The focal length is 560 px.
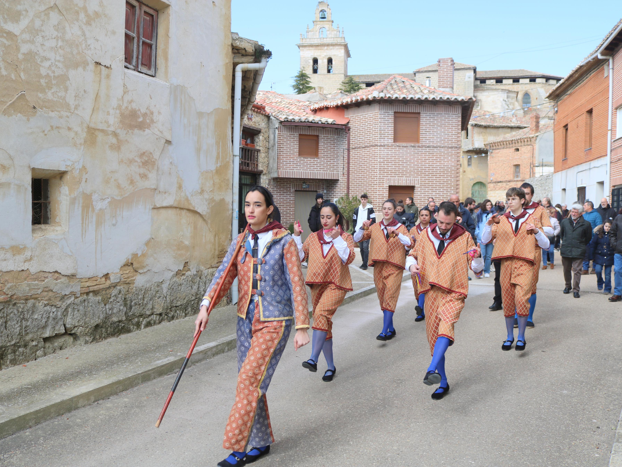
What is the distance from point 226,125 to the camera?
9.32 metres

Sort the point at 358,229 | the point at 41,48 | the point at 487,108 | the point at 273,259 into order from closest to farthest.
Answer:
the point at 273,259
the point at 41,48
the point at 358,229
the point at 487,108

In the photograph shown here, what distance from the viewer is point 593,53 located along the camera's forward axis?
817 inches

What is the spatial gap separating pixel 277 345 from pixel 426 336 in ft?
13.6

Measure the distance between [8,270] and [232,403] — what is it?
2658 millimetres

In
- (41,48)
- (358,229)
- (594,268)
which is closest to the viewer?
(41,48)

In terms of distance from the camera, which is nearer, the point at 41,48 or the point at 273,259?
the point at 273,259

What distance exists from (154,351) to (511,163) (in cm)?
4382

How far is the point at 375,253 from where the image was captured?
7099mm

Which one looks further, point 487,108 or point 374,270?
point 487,108

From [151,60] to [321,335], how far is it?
15.9 ft

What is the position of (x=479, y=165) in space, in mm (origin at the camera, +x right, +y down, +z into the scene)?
(15057, -6086, 50606)

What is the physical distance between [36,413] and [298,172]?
68.6 ft

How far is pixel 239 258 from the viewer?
3.92 metres

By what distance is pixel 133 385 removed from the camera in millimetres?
5359

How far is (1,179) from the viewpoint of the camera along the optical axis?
5471mm

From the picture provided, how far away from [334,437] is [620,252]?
313 inches

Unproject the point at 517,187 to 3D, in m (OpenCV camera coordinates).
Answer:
(2.45, -0.54, 6.70)

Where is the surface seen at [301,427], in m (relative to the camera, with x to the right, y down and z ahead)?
(-0.07, 1.49, 4.32)

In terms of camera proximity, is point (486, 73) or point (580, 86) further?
point (486, 73)

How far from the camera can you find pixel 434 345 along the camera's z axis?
5.04m

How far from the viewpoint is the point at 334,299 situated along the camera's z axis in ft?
18.9

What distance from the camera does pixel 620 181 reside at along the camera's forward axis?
18869 mm
